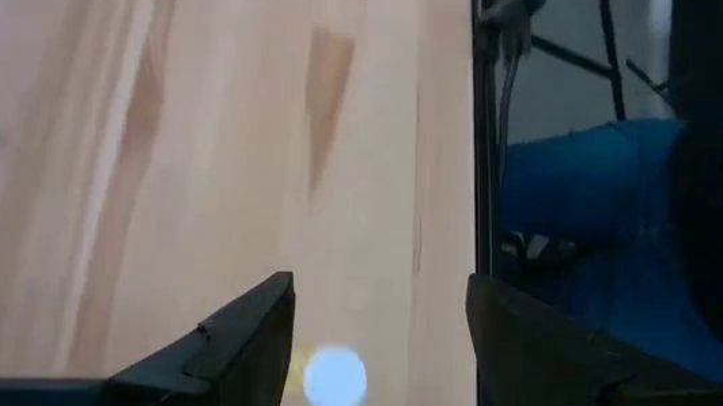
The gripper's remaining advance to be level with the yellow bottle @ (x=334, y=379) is 105 mm.
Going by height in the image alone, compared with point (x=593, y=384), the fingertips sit higher.
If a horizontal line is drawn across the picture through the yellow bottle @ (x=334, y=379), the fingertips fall above it.
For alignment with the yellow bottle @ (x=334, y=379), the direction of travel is left.
